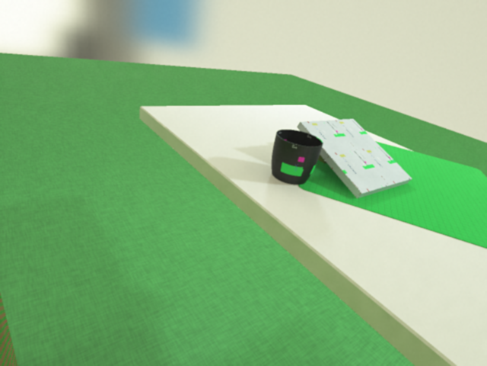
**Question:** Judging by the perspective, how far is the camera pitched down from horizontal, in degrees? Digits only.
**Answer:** 27

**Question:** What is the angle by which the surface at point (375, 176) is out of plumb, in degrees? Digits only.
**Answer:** 69

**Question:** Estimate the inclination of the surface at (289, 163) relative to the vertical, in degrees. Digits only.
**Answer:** 5

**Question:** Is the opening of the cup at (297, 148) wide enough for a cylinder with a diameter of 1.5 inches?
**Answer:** Yes.

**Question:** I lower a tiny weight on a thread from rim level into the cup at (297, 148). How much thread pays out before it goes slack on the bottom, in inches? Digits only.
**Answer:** 2.3

